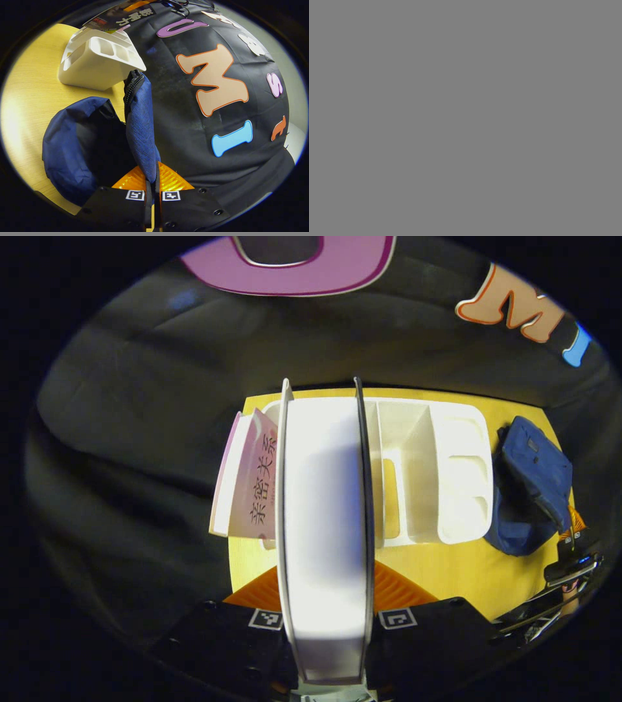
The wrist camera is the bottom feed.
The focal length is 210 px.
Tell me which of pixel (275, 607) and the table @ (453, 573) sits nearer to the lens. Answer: Pixel (275, 607)
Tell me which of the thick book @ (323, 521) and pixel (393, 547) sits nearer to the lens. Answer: The thick book @ (323, 521)
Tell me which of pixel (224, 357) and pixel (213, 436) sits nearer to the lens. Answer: Pixel (224, 357)
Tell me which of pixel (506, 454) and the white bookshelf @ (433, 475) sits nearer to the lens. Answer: The white bookshelf @ (433, 475)
